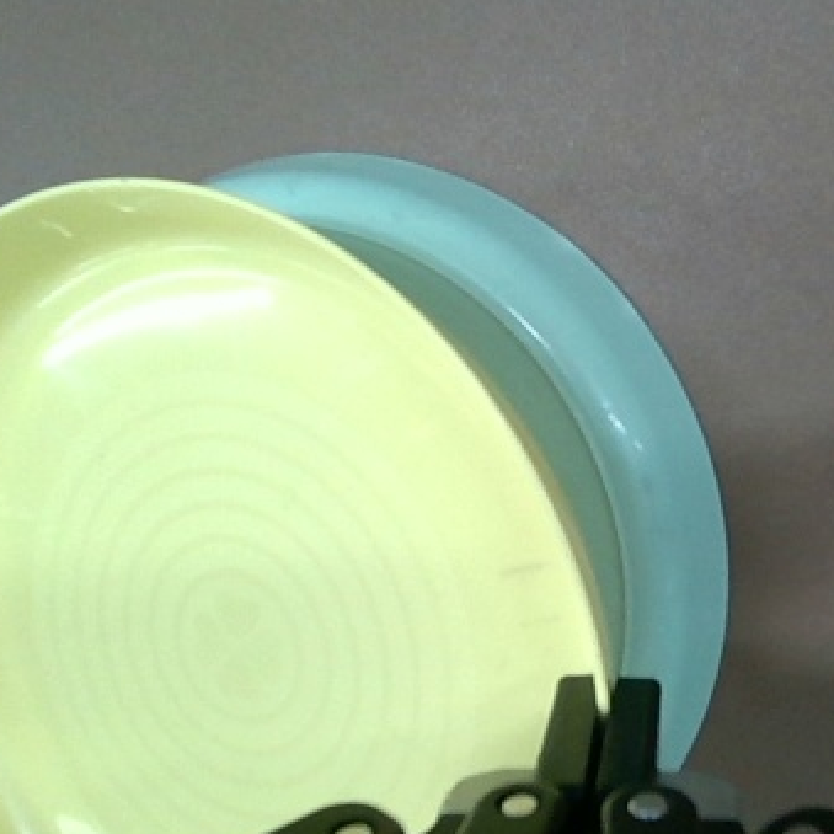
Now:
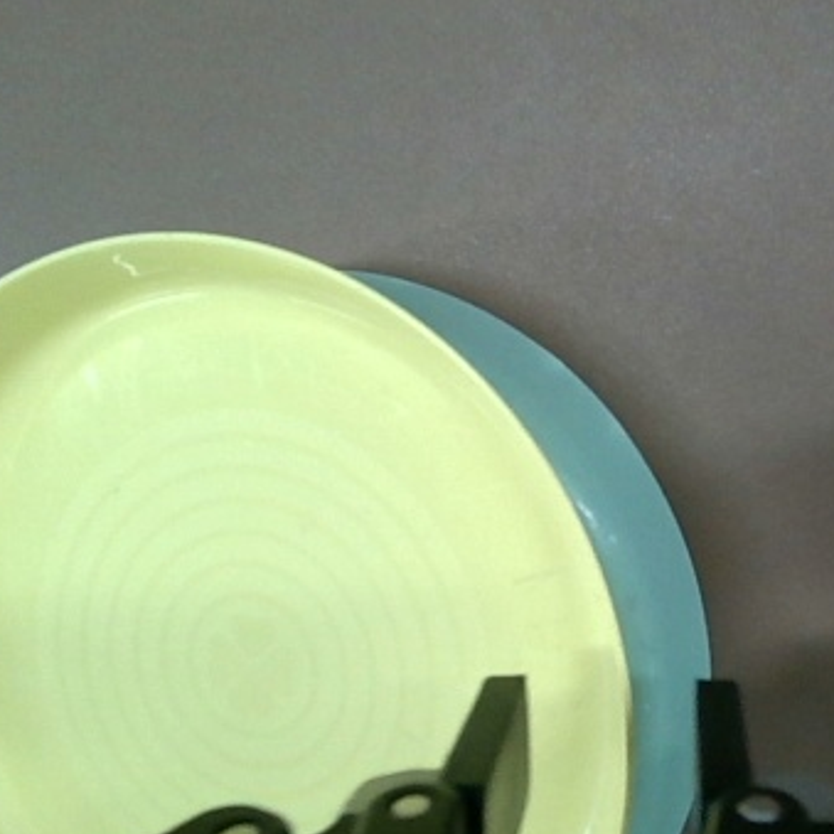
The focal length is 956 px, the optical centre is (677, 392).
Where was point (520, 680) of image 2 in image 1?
moved
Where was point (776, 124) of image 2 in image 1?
out of view
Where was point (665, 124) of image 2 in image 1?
out of view
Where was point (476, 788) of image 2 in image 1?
on the gripper
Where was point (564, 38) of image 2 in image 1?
out of view
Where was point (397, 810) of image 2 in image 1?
on the gripper
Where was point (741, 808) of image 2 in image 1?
on the gripper
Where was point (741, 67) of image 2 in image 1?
out of view
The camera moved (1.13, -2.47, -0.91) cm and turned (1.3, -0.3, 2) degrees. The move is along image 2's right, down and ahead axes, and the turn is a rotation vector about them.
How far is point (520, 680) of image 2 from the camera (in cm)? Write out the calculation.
Match in image 1: it moved, so can't triangulate
Estimated depth ≈ 15.6 cm
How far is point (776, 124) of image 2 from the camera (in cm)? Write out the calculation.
Match in image 1: out of view, so can't triangulate
Estimated depth ≈ 20.2 cm
